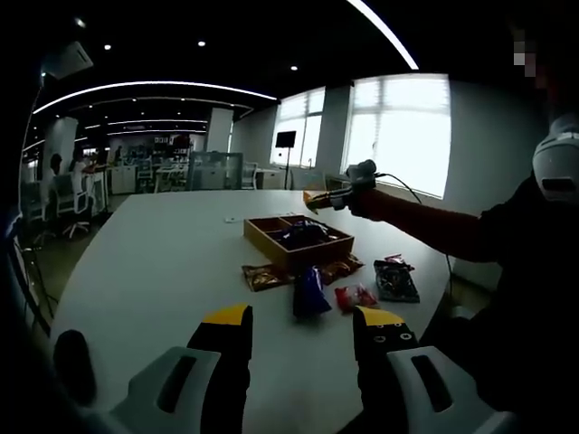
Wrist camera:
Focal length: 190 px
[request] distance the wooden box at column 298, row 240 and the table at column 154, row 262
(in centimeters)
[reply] 31.3 centimeters
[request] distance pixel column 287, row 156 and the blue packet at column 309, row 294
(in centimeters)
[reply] 392.8 centimeters
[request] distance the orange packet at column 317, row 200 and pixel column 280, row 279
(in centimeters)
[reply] 23.6 centimeters
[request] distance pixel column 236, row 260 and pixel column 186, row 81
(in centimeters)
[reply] 407.5 centimeters
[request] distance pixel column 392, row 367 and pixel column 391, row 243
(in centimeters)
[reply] 59.2 centimeters
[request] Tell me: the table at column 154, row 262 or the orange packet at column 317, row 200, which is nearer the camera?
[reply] The table
